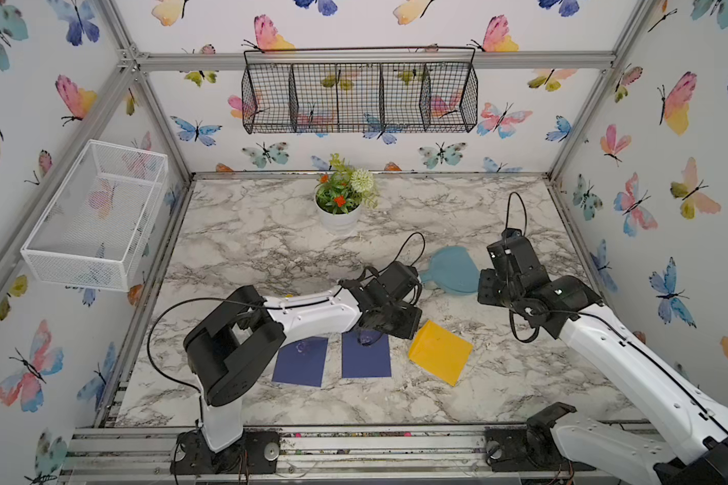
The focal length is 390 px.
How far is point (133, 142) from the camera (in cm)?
100.9
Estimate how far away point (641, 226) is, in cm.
89.7
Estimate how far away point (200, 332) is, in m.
0.498
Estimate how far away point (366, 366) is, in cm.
86.5
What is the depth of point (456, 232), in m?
1.103
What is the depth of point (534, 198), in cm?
118.3
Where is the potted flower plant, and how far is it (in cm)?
(340, 193), 97.3 cm
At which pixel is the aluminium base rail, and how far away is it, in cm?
(346, 449), 76.7 cm
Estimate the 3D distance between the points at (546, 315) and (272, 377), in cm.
58.5
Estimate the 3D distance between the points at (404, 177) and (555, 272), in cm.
51.1
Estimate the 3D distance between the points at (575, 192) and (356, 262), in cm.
70.7
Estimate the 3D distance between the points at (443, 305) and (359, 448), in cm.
37.1
